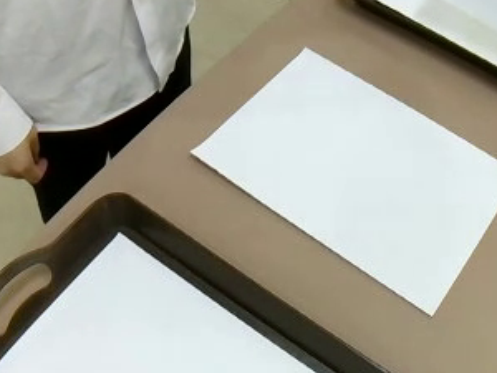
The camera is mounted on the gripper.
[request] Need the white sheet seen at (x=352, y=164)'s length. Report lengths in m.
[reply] 0.291 m.
